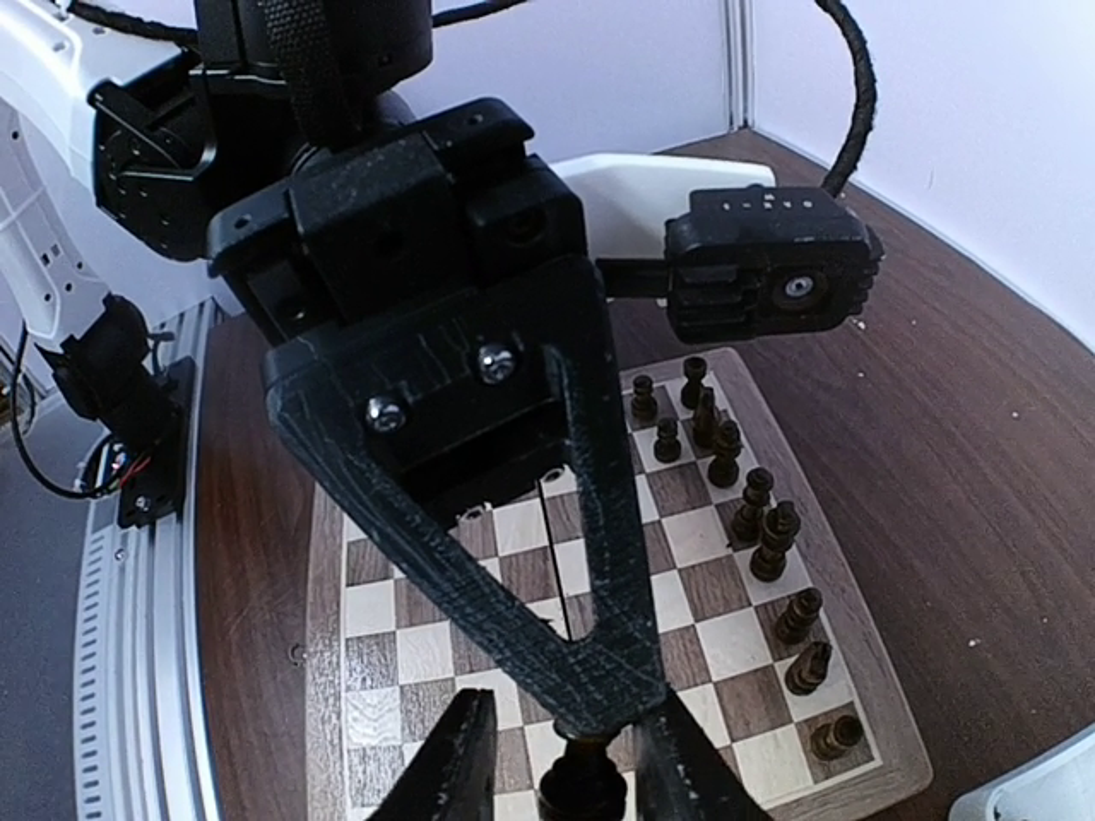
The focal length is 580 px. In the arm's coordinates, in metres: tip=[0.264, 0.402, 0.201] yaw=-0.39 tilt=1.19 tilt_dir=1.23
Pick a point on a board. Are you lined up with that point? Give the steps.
Board: at (389, 662)
Going straight down, the gripper lands at: (565, 715)
Offset right in the image ≈ -0.113 m
Offset up in the image ≈ 0.069 m
Image right, in the arm's axes = (cos(yaw), sin(yaw)) = (cos(-0.39), sin(-0.39)) = (0.925, -0.380)
Image up, in the arm's axes = (-sin(yaw), cos(yaw)) = (0.380, 0.925)
Move = offset right × image right + offset up × image up = -0.113 × (0.925, -0.380) + 0.069 × (0.380, 0.925) = (-0.078, 0.107) m
New position = tip + move = (0.264, 0.402) + (-0.078, 0.107) = (0.186, 0.509) m
Length of the move = √((-0.078)² + 0.107²) = 0.132 m
Lined up (within 0.02 m)? 0.132 ≥ 0.02, so no
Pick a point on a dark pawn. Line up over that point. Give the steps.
Dark pawn: at (668, 445)
Going straight down, the gripper lands at: (565, 715)
Offset right in the image ≈ 0.039 m
Offset up in the image ≈ 0.179 m
Image right, in the arm's axes = (cos(yaw), sin(yaw)) = (cos(-0.39), sin(-0.39)) = (0.925, -0.380)
Image up, in the arm's axes = (-sin(yaw), cos(yaw)) = (0.380, 0.925)
Move = offset right × image right + offset up × image up = 0.039 × (0.925, -0.380) + 0.179 × (0.380, 0.925) = (0.104, 0.151) m
New position = tip + move = (0.264, 0.402) + (0.104, 0.151) = (0.368, 0.553) m
Length of the move = √(0.104² + 0.151²) = 0.183 m
Already lined up (within 0.02 m)? 0.183 ≥ 0.02, so no
